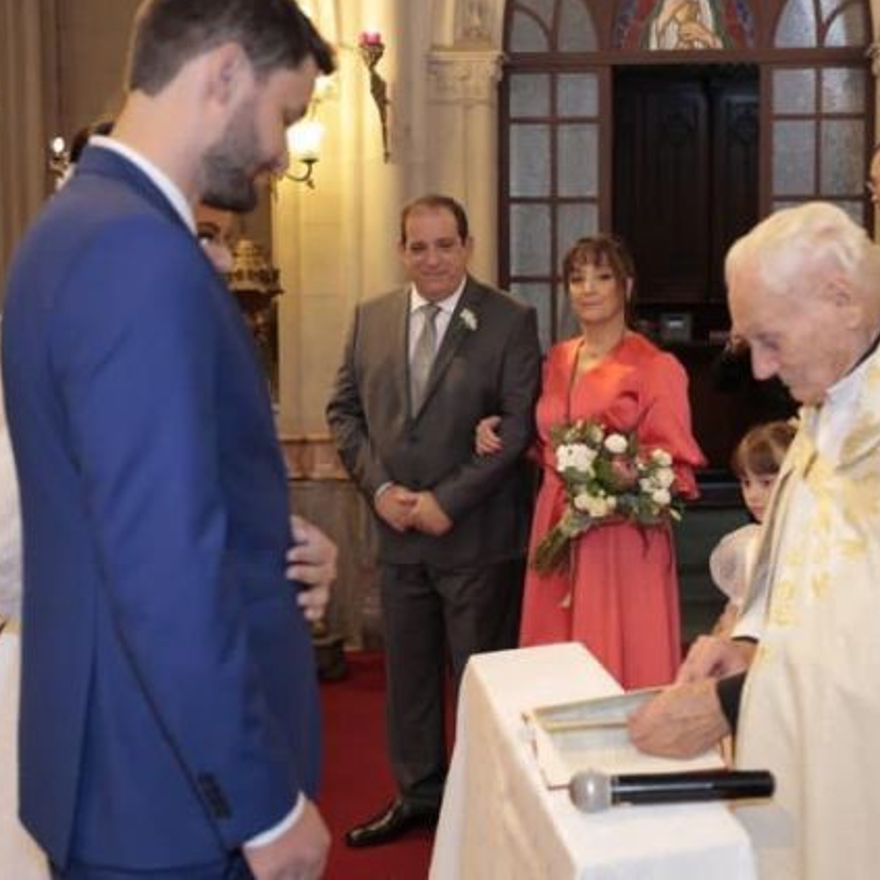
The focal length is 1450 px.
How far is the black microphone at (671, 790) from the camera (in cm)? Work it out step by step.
Opposite edges: (568, 792), (776, 788)
Physical size across the view ≈ 27.9 cm
Size in pixels = √((776 - 568)² + (792 - 788)²) = 208 px
Distance from the camera = focal length × physical size / size in pixels = 1450 × 27.9 / 208 = 194.5 cm
